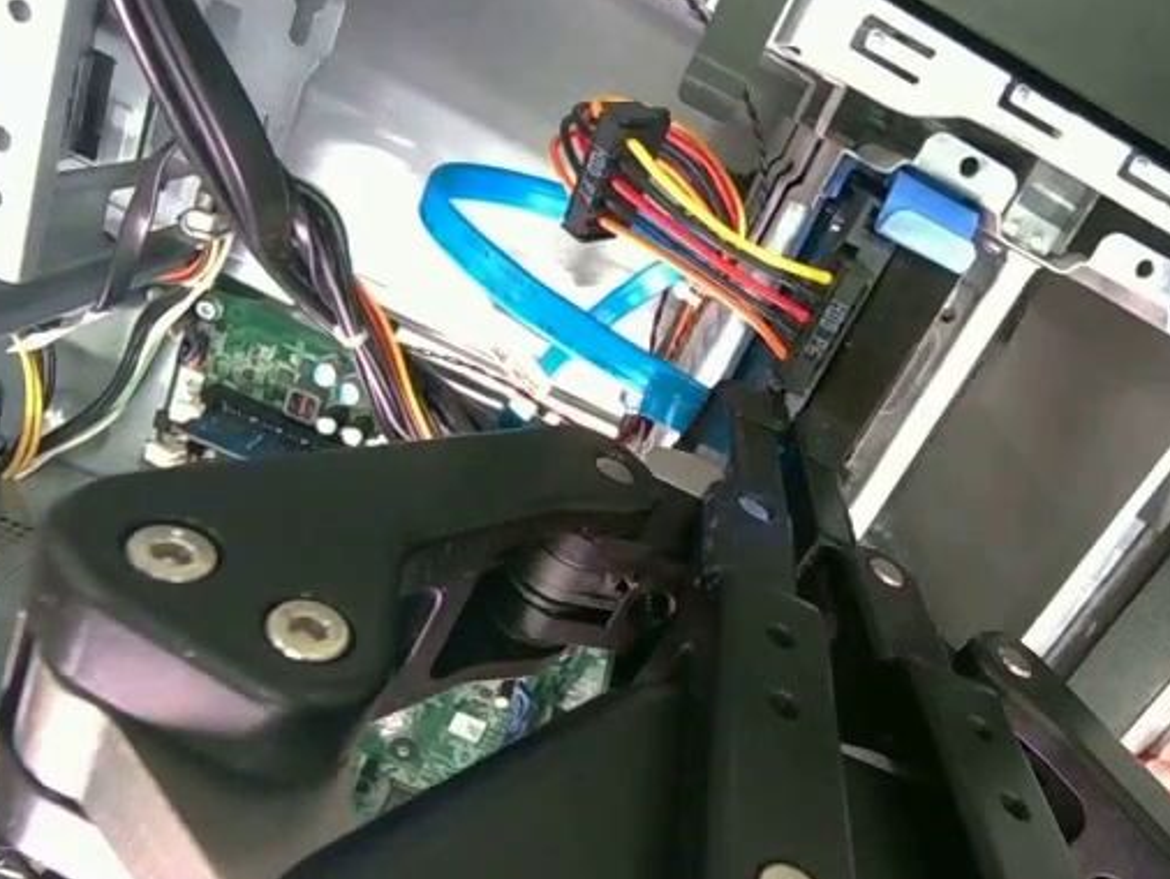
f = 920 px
Ignore everything else; how wide is the blue bracket at (928,211) (centimeters)?
Answer:
1.7 cm
How far apart are the disk at (905,348) and the blue bracket at (928,211) in real space, point to point (centimeters)?
Answer:
2.5 cm
Work out how far the blue bracket at (928,211) is from the camera's viewpoint. (in centimeters)
Answer:
15.5 cm
